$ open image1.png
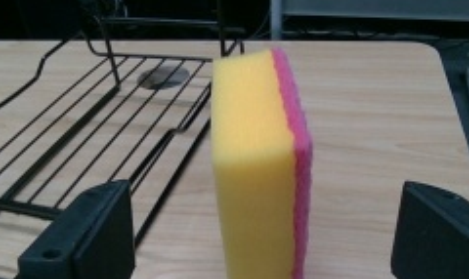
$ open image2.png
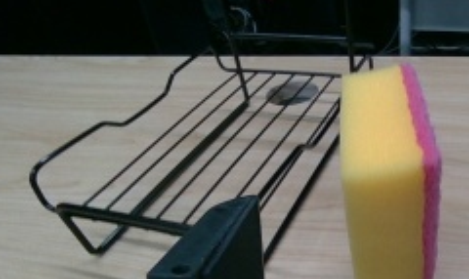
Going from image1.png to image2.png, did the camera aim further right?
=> no
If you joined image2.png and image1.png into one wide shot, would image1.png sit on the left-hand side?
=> no
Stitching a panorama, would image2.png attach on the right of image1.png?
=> no
